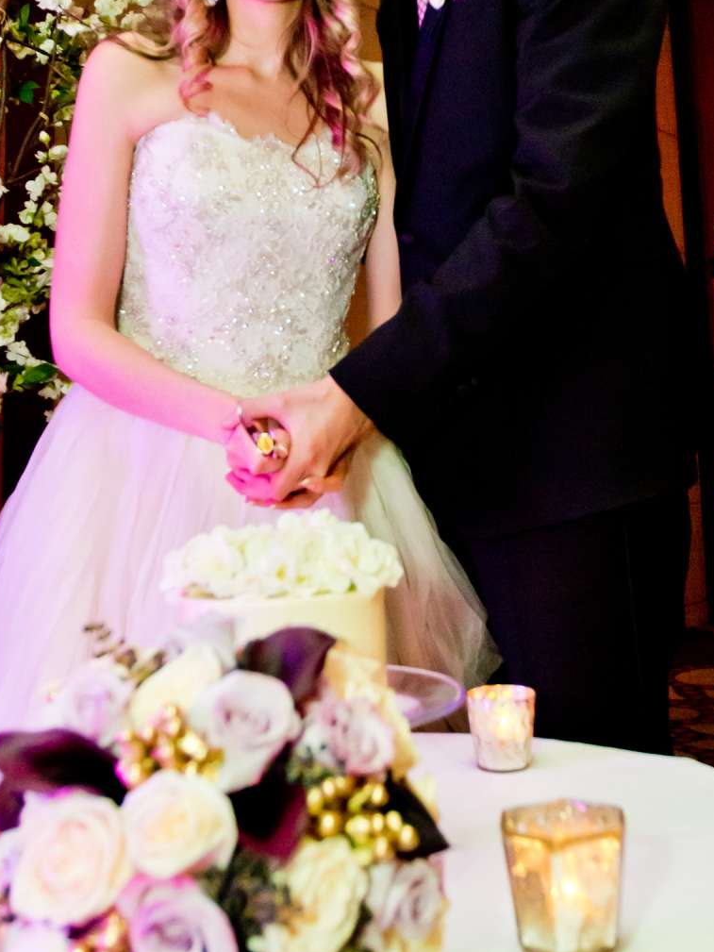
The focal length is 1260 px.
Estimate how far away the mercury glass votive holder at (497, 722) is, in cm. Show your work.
Edges: (500, 683), (500, 772)
Actual size ≈ 8.6 cm
Apparent size = 772 - 683 = 89 px
Depth = focal length × actual size / apparent size = 1260 × 8.6 / 89 = 121.8 cm
